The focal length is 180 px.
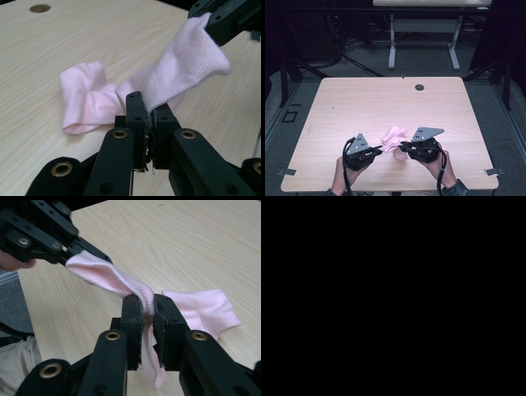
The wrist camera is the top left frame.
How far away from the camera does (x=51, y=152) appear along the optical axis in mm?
203

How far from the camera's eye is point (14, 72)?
28.2 cm

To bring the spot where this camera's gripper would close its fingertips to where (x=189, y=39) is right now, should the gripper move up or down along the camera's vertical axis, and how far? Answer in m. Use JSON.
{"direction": "up", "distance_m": 0.038}

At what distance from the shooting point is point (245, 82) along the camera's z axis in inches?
11.95

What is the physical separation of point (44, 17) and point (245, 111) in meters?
0.45

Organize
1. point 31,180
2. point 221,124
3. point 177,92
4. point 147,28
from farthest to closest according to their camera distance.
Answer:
point 147,28 → point 221,124 → point 31,180 → point 177,92

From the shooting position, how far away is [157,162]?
80 millimetres

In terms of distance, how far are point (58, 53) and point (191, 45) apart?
0.936 feet

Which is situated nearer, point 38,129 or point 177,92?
point 177,92

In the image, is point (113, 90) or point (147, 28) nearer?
point (113, 90)

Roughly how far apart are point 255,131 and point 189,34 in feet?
0.71

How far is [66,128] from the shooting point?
206 mm

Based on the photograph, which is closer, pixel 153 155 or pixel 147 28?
pixel 153 155

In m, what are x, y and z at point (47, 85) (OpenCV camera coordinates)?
(-0.127, -0.019, 0.269)

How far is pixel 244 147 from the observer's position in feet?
0.74

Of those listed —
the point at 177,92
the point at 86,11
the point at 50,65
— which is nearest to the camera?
the point at 177,92

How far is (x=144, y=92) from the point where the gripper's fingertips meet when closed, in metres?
0.02

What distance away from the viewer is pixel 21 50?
0.32 metres

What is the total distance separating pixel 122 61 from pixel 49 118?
157 mm

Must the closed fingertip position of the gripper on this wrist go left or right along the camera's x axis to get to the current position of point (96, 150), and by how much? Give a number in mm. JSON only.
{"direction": "left", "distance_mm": 49}

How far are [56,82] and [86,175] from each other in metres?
0.24

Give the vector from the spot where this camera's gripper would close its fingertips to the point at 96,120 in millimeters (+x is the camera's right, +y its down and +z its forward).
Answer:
(-51, 21, 108)

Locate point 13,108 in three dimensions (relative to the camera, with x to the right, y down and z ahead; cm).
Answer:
(-16.0, 1.4, 23.8)

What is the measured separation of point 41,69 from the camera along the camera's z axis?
11.41 inches

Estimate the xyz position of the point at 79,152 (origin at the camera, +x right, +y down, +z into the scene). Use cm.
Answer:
(-5.9, 6.3, 20.5)

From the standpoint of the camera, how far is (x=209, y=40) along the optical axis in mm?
88

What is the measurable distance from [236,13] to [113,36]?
30.4 cm
